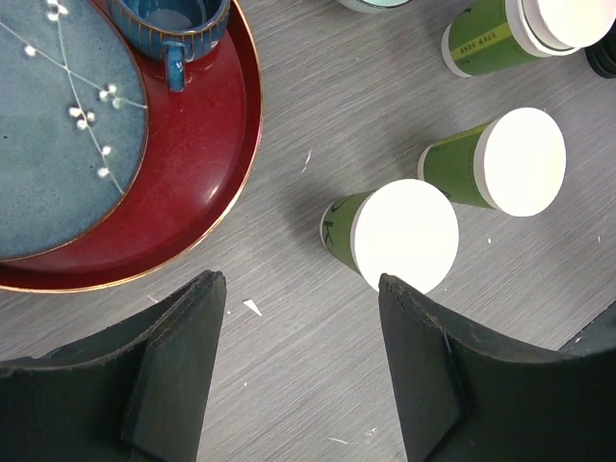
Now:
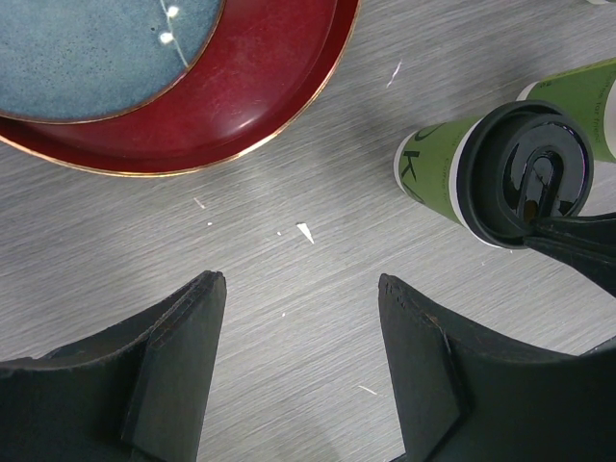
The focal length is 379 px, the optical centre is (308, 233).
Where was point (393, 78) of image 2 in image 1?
[306, 164]
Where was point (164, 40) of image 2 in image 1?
[101, 174]
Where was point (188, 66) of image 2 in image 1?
[123, 193]
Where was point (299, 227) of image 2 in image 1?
[246, 304]
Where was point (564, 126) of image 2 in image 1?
moved
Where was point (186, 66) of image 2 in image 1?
[122, 193]
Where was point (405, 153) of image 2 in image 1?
[324, 224]
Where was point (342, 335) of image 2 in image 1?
[303, 393]
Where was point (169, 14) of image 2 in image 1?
[104, 153]
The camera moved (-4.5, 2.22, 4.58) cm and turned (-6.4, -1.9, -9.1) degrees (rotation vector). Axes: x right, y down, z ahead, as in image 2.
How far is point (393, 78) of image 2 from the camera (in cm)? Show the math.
Same point in image 1: (306, 164)
Lens distortion: small
Corrected for the turn = (306, 164) rotated by (6.4, 1.9, 9.1) degrees = (333, 121)
Disparity in x = 333 - 393 = -60 px
Pixels from centre = 333 - 308 = 25 px
Depth = (focal length * move right - pixels from centre * move ahead) / disparity = (379 * (-4.5) - 25 * 4.58) / (-60) = (-1705.5 - 114.5) / (-60) = -1820 / (-60) = 30.3 cm
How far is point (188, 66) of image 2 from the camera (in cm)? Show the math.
Same point in image 1: (123, 193)
Lens distortion: small
Corrected for the turn = (123, 193) rotated by (6.4, 1.9, 9.1) degrees = (146, 122)
Disparity in y = 122 - 66 = 56 px
Pixels from centre = 122 - 233 = -111 px
Depth = (focal length * move down - pixels from centre * move ahead) / disparity = (379 * 2.22 - (-111) * 4.58) / 56 = (841.38 - (-508.38)) / 56 = 1349.76 / 56 = 24.1 cm
